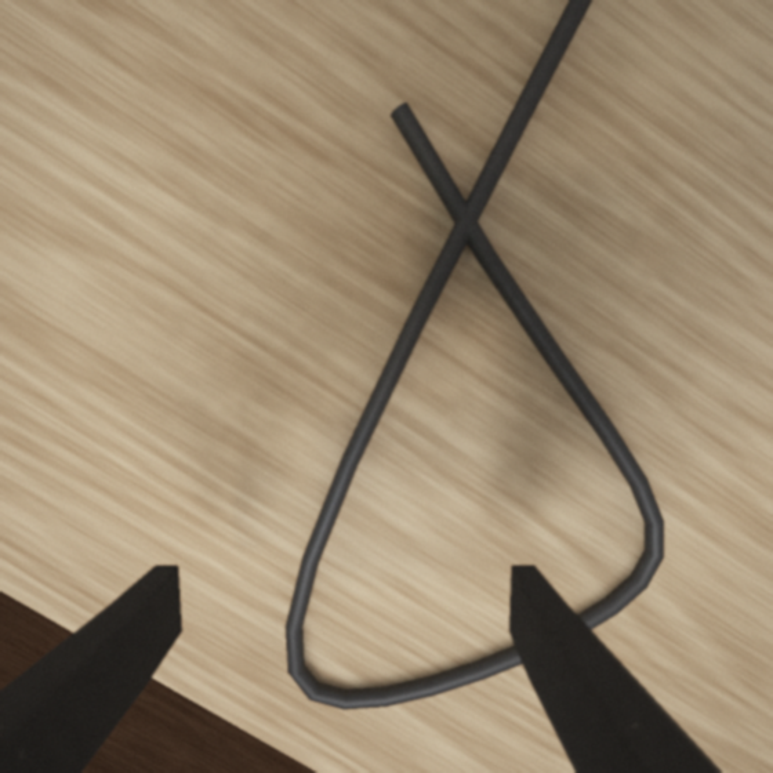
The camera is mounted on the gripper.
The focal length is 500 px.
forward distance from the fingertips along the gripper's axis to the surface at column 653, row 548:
1.5 in
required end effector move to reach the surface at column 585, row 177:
2.9 in to the right, 4.6 in up, 1.7 in forward
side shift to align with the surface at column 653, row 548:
4.0 in to the right
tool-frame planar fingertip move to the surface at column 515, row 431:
2.1 in to the right, 1.4 in up
